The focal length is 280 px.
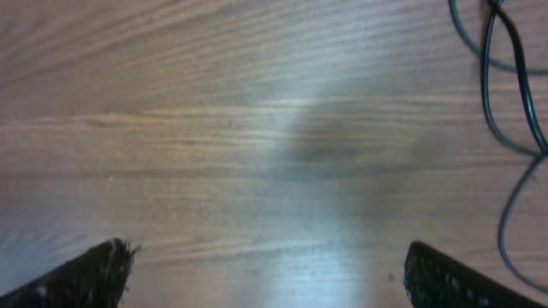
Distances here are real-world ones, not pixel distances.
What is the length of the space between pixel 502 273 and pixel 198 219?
0.340 meters

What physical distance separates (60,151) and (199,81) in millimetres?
222

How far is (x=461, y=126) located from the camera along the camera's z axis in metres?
0.267

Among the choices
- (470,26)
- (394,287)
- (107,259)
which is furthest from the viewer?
(394,287)

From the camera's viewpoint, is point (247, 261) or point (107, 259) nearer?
point (107, 259)

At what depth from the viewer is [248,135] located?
12.23 inches

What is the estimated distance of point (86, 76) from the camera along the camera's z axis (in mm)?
336

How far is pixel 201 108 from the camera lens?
31.5cm

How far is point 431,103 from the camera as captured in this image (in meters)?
0.268

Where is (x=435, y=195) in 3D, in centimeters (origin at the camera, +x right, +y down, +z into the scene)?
(16.9, 4.4, 28.4)

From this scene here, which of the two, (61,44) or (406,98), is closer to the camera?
(406,98)

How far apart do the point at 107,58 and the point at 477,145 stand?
1.351ft

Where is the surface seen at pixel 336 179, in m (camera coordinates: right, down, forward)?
(0.070, 0.029, 0.302)

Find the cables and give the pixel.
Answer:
[505,85]

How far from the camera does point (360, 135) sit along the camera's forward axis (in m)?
0.287

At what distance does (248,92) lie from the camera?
0.301 meters

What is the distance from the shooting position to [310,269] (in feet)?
1.083

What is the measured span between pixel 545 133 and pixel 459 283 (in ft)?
0.917
